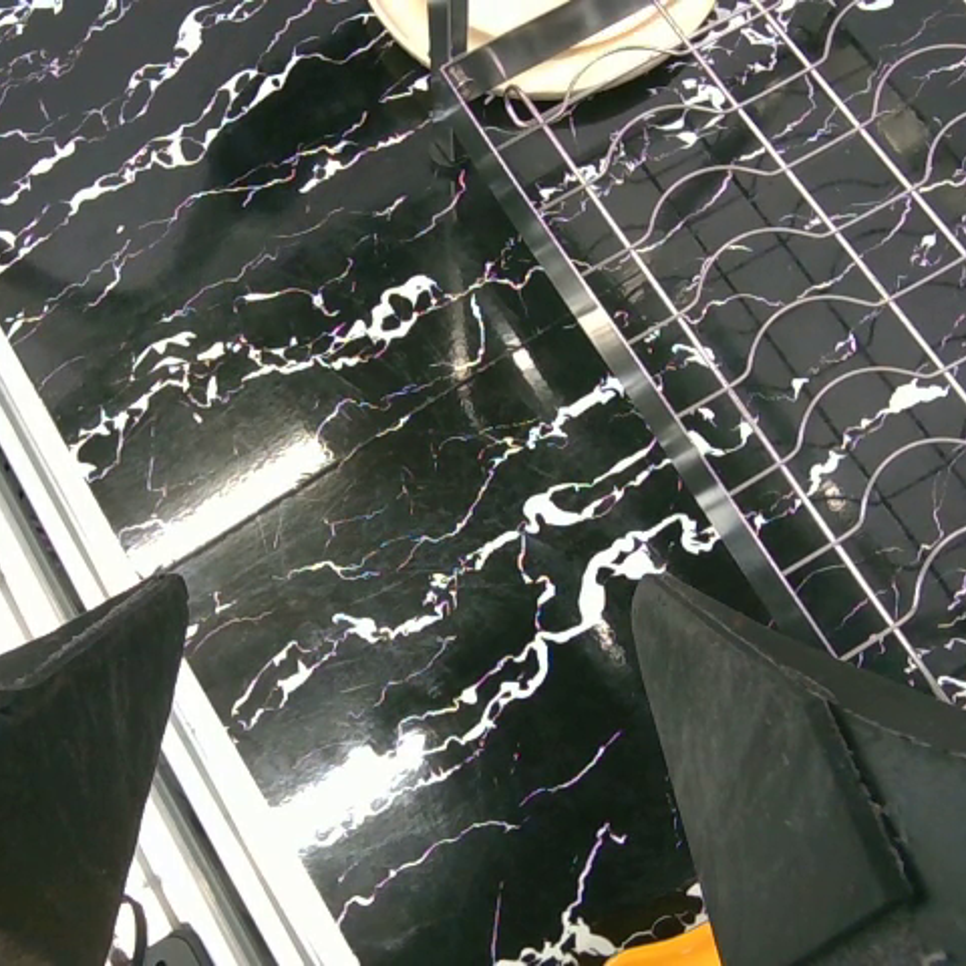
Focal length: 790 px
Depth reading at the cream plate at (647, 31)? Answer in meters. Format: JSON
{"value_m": 0.42}

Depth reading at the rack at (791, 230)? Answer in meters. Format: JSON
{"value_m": 0.40}

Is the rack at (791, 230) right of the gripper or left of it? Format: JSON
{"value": "right"}

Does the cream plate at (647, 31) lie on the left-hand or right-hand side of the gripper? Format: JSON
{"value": "right"}

